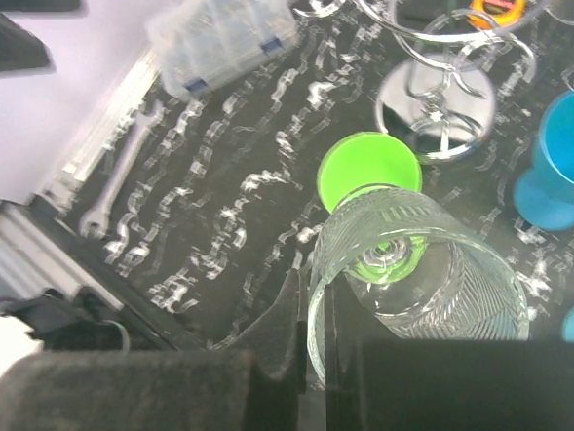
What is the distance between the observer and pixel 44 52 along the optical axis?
0.202m

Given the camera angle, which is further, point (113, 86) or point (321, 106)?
point (113, 86)

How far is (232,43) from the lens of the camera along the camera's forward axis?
58.8cm

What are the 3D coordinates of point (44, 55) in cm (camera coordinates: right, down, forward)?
(-11.0, -7.3, 20.3)

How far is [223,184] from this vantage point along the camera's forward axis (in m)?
0.586

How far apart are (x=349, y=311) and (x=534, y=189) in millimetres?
427

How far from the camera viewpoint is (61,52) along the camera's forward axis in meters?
0.659

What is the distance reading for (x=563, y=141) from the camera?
14.15 inches

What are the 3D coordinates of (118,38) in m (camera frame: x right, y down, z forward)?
(-0.273, -0.288, 0.718)

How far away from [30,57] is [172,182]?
16.36 inches

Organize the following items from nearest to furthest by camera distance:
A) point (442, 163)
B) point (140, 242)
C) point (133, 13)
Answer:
point (442, 163) → point (140, 242) → point (133, 13)

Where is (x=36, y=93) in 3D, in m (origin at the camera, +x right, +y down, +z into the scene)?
(-0.371, -0.182, 0.664)

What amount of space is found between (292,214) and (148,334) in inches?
9.79

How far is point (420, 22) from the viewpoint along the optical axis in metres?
0.545

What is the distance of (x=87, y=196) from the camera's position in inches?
26.01

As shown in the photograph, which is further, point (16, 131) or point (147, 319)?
point (16, 131)

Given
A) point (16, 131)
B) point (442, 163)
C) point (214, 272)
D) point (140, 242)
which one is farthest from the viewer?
point (16, 131)

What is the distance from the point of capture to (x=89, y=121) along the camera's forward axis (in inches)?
28.62

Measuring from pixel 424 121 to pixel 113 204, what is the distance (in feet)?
1.480

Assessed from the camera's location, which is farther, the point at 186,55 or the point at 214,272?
the point at 186,55

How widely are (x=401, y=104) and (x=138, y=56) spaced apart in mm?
459

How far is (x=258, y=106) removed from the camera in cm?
59.6

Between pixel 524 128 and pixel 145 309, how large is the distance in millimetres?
529
